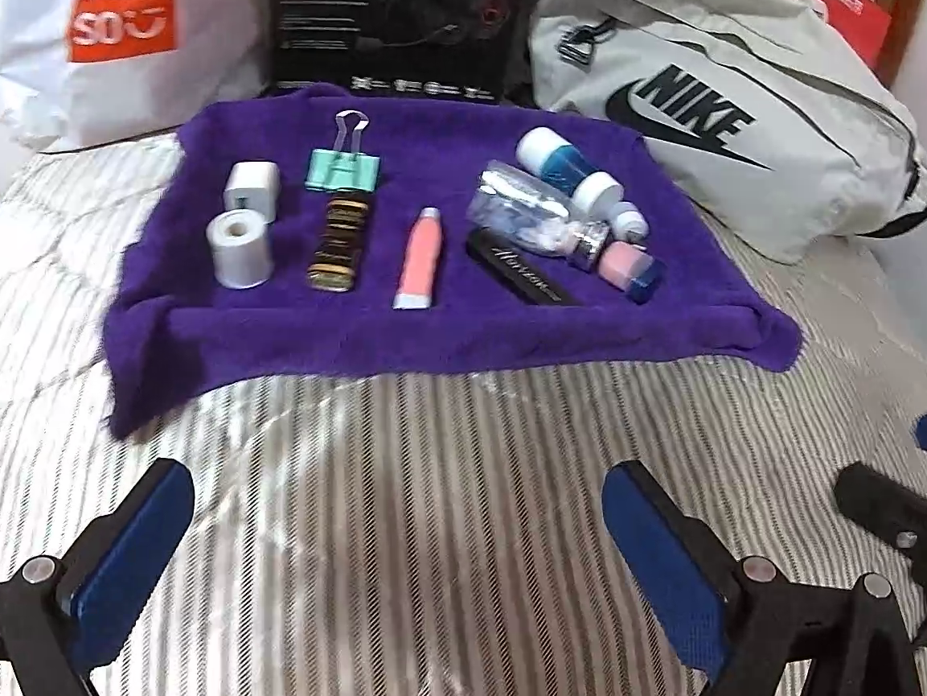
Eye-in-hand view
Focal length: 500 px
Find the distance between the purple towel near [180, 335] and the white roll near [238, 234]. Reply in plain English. Taking depth into account, the purple towel near [180, 335] and the white roll near [238, 234] are 72 millimeters apart.
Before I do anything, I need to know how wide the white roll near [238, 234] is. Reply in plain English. The width across the white roll near [238, 234] works out to 29 millimeters.
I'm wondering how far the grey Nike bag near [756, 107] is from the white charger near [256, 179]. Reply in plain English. The grey Nike bag near [756, 107] lies at a distance from the white charger near [256, 179] of about 367 millimeters.
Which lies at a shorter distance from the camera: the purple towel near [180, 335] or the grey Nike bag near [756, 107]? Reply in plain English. Weighing the purple towel near [180, 335] against the grey Nike bag near [756, 107] for camera distance, the nearer is the purple towel.
